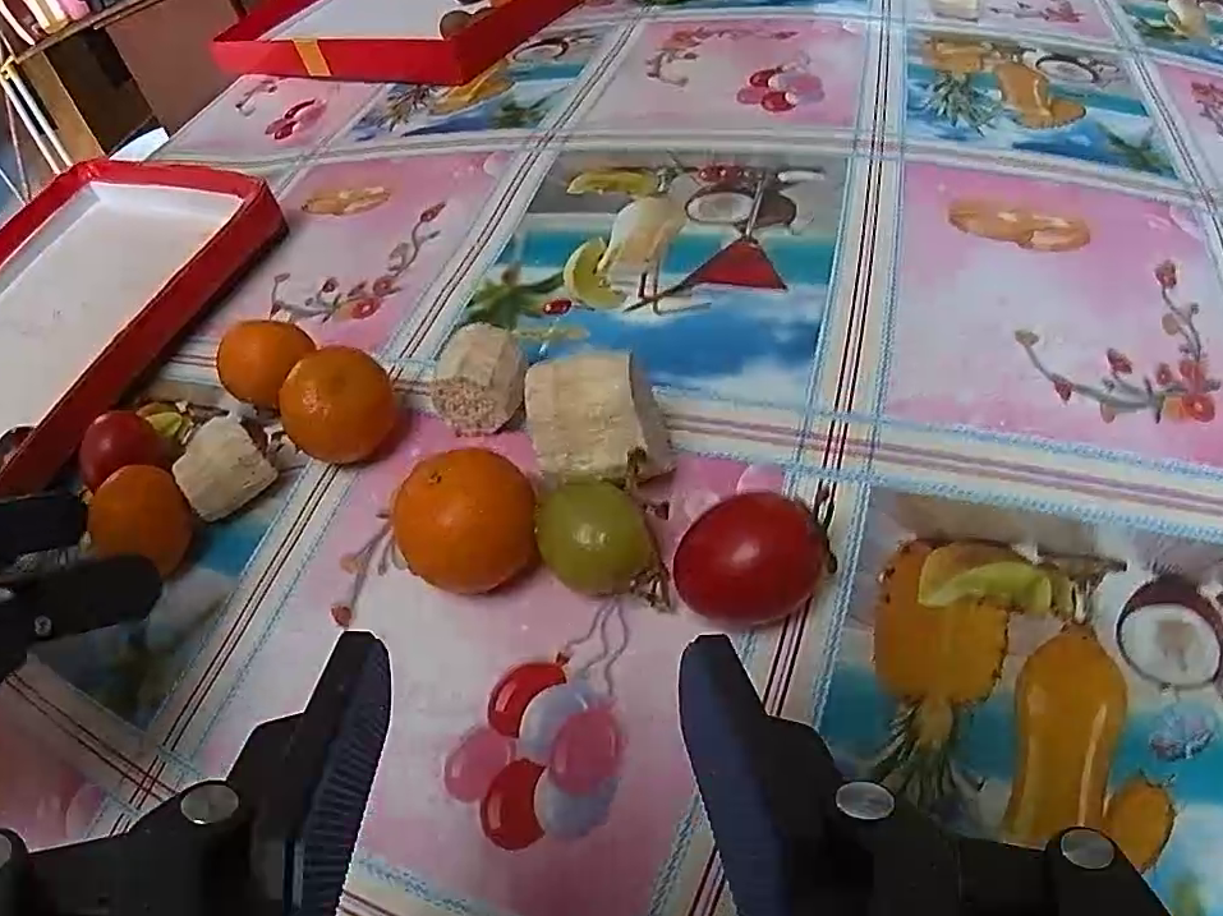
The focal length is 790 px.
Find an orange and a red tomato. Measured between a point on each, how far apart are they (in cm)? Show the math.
Orange: pixel (460, 507), depth ~ 18.1 cm
Red tomato: pixel (752, 560), depth ~ 15.8 cm
Offset in the image plane ~ 6.3 cm
Depth offset = 18.1 - 15.8 = 2.3 cm
Total distance = sqrt(offset in the image plane**2 + depth offset**2) = sqrt(6.3**2 + 2.3**2) = 6.7 cm
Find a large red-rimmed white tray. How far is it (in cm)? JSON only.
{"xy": [113, 259], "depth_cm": 37.4}
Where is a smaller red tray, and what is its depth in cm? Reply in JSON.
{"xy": [432, 58], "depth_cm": 39.9}
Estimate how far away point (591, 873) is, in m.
0.15
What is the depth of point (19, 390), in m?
0.32
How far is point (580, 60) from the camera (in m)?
0.39
